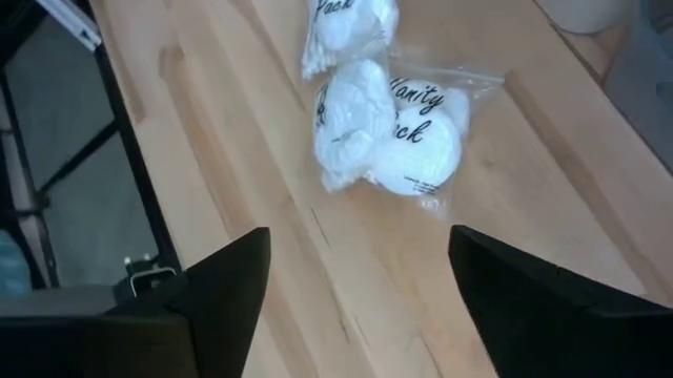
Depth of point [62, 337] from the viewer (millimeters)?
Point [62, 337] sits about 36mm away.
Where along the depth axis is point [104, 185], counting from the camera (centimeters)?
175.4cm or so.
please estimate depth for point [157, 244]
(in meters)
Depth: 0.345m.
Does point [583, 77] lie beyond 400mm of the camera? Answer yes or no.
no
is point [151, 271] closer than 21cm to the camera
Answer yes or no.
no
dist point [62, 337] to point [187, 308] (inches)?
It comes to 1.0in.
